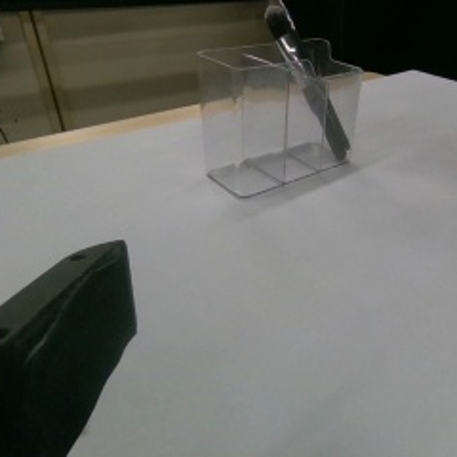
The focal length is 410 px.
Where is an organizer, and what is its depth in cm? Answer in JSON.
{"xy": [278, 113], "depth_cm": 30.8}
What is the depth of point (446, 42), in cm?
113.2
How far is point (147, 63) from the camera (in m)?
1.50
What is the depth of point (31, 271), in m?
0.25
